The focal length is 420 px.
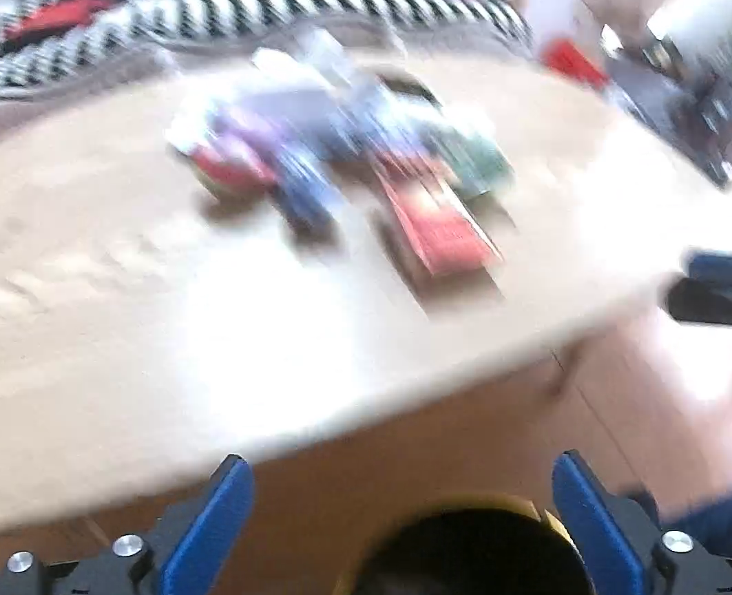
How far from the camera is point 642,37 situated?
1765mm

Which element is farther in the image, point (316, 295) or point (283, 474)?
point (283, 474)

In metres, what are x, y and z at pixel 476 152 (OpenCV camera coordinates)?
(0.082, -0.113, 0.304)

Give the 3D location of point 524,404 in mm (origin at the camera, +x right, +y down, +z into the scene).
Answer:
(284, 189, 704)

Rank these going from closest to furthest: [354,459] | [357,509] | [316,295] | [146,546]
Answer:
1. [146,546]
2. [316,295]
3. [357,509]
4. [354,459]

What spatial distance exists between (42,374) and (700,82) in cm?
241.4

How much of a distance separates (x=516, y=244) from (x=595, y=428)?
56.8cm

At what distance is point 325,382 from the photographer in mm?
203

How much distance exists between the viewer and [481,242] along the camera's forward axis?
0.253 metres

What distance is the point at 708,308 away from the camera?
0.361ft

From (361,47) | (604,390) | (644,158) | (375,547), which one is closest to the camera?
(375,547)

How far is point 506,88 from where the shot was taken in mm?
552

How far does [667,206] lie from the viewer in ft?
1.262

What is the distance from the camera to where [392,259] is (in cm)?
26.7

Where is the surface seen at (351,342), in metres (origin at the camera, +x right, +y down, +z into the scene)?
(-0.008, 0.023, 0.220)

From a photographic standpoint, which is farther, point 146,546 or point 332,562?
point 332,562

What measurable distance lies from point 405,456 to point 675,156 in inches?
25.83

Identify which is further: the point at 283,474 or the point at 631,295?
the point at 283,474

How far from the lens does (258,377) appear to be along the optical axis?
20.2 centimetres

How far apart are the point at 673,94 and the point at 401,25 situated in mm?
1880

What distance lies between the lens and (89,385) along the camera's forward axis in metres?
0.188

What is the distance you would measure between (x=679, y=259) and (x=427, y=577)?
1.586 ft

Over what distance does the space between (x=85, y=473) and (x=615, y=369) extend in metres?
0.903
